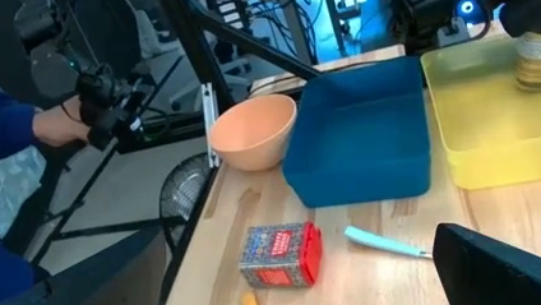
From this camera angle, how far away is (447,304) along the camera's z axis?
39.0 cm

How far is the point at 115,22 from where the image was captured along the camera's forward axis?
136.10 inches

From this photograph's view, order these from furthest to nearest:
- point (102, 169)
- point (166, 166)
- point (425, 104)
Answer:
point (102, 169) → point (166, 166) → point (425, 104)

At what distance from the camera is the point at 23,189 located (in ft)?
8.117

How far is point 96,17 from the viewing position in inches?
128.56

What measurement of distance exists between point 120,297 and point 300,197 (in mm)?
480

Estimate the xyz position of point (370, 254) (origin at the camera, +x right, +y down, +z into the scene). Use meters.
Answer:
(0.114, 0.117, 0.468)

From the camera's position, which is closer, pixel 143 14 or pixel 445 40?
pixel 445 40

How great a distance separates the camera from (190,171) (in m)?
1.309

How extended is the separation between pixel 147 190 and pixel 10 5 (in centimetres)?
162.2

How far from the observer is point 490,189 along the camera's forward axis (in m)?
0.480

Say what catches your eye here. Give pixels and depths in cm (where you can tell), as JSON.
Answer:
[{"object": "yellow tray", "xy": [528, 135]}, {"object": "jar", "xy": [539, 64], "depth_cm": 55.0}]

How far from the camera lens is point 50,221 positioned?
2527mm

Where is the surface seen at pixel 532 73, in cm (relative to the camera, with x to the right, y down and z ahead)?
(35.2, -10.6, 55.9)

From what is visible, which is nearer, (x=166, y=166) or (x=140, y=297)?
(x=140, y=297)

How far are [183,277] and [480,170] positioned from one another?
388 millimetres

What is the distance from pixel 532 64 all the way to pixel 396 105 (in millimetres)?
200

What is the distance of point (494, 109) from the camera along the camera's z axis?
589 millimetres
